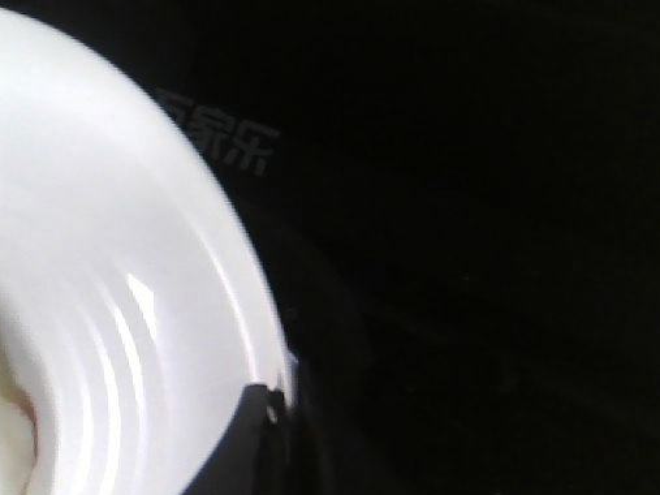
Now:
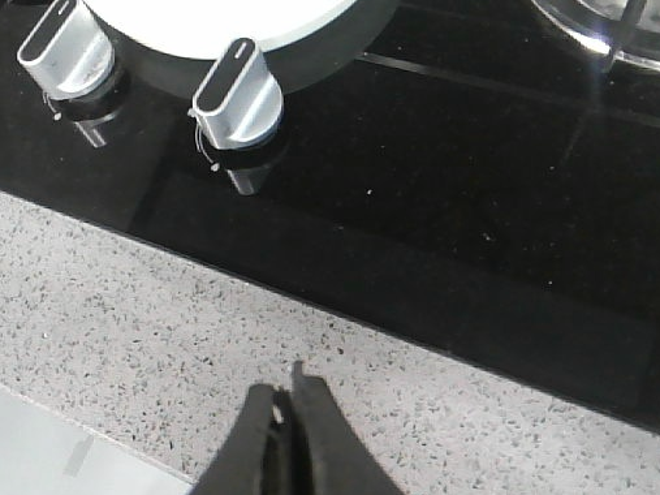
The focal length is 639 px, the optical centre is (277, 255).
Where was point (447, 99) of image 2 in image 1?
[612, 375]
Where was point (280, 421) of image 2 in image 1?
on the gripper
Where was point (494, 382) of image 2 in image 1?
out of view
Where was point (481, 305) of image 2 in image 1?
out of view
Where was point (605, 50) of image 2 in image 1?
out of view
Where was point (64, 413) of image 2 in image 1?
out of view
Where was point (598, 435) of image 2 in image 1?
out of view
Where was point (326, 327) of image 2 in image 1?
out of view
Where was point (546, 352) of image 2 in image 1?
out of view
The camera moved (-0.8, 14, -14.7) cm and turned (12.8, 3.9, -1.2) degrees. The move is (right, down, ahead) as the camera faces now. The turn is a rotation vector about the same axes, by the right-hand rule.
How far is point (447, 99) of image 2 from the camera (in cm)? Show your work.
Match in image 1: (612, 375)
Lens distortion: small
Without the rotation = (612, 375) rotated by (-12.8, -3.9, 1.2) degrees = (575, 532)
Parallax in y = 532 - 99 = 433 px
Pixels from centre = 532 - 255 = 277 px
Depth = (focal length * move down - pixels from centre * move ahead) / parallax = (639 * 14 - 277 * (-14.7)) / 433 = (8946 - (-4071.9)) / 433 = 13017.9 / 433 = 30.1 cm
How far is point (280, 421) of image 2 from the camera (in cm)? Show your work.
Match in image 1: it moves with the camera, so can't triangulate
Depth ≈ 9.6 cm
